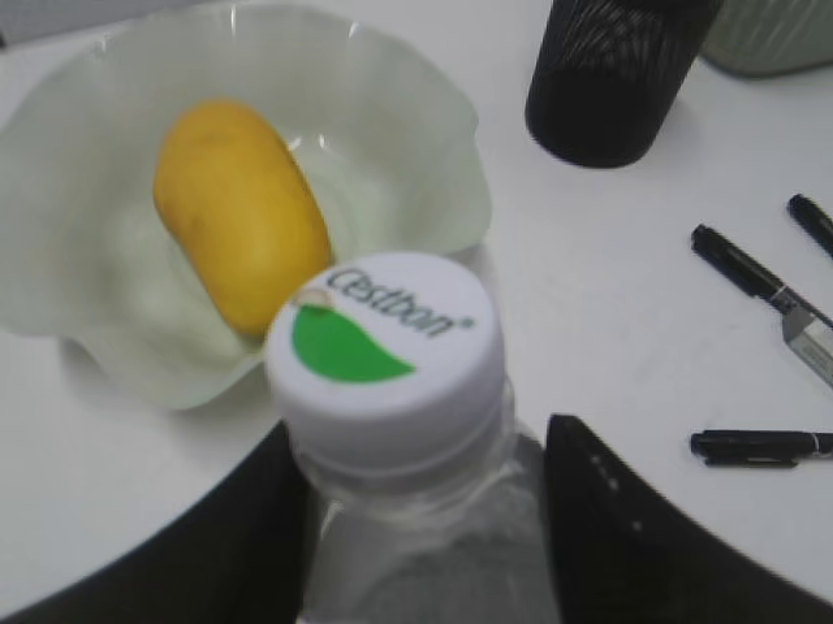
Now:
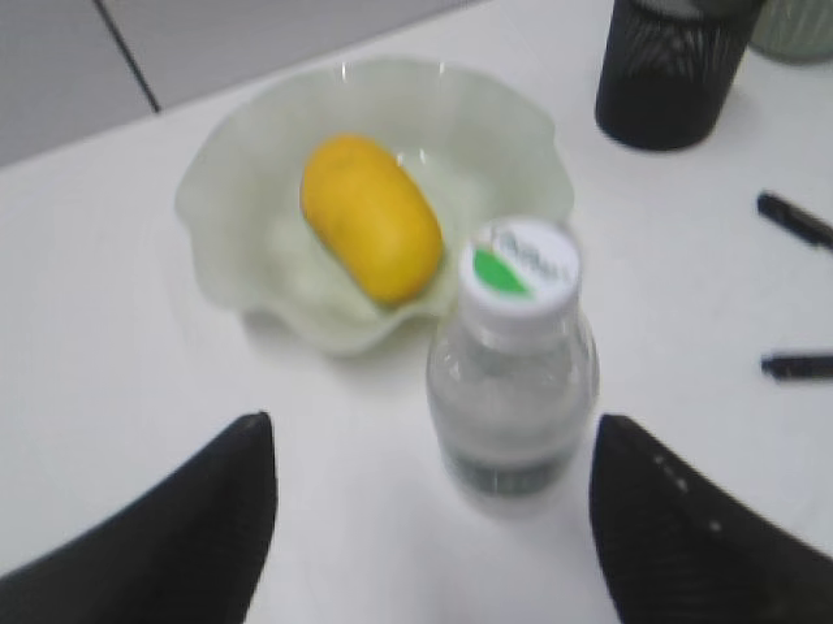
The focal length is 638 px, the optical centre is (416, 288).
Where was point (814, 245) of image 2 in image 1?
[750, 295]
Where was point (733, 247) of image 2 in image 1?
[662, 286]
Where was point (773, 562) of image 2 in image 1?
on the gripper
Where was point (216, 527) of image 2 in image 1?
on the gripper
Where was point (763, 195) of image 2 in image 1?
[697, 229]
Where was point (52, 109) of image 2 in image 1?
out of view
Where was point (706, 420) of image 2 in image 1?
hidden
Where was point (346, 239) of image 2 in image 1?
[204, 245]
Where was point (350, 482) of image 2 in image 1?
hidden
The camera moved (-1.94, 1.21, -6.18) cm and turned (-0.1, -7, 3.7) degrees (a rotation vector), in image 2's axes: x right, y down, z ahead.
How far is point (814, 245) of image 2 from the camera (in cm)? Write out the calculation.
In image 1: (750, 295)
Lens distortion: small
Corrected for the turn = (750, 295) rotated by (0.1, 7, -3.7) degrees = (856, 269)
Disparity in x = 856 - 814 = 42 px
Pixels from centre = 856 - 416 = 440 px
Depth = (focal length · move right - pixels from centre · move ahead) / disparity = (638 · (-1.94) - 440 · (-6.18)) / 42 = (-1237.72 - (-2719.2)) / 42 = 1481.48 / 42 = 35.3 cm
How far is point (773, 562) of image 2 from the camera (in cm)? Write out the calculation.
In image 1: it moves with the camera, so can't triangulate
Estimated depth ≈ 7.2 cm
